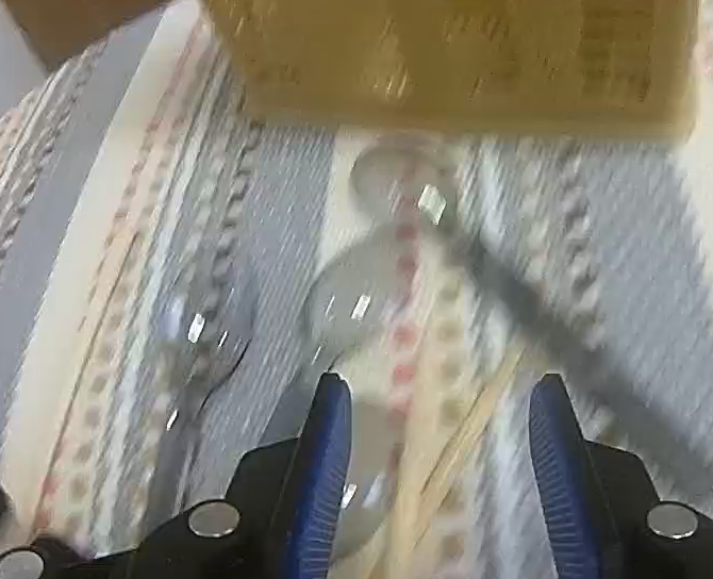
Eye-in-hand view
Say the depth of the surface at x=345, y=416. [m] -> 0.117 m.
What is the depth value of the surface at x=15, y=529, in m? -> 0.200 m.
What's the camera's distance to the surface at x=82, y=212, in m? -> 0.276 m.
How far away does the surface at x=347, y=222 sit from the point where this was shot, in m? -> 0.229 m.
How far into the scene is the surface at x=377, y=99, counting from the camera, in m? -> 0.236 m.
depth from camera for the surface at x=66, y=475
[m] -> 0.206 m.
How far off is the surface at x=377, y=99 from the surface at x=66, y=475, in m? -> 0.175 m.
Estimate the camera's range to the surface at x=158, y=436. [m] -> 0.204 m.
